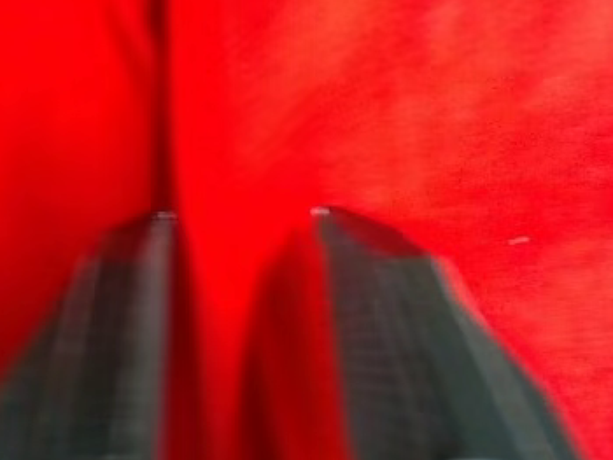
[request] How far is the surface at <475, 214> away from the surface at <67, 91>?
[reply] 6.7 centimeters.
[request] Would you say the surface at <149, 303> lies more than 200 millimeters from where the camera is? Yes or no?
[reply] No.
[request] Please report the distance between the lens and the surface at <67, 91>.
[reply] 9.9 centimeters.
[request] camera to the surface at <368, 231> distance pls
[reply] 9.0 centimeters.
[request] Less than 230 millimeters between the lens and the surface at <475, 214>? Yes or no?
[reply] Yes.
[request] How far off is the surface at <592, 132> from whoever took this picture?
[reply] 12.4 centimeters.
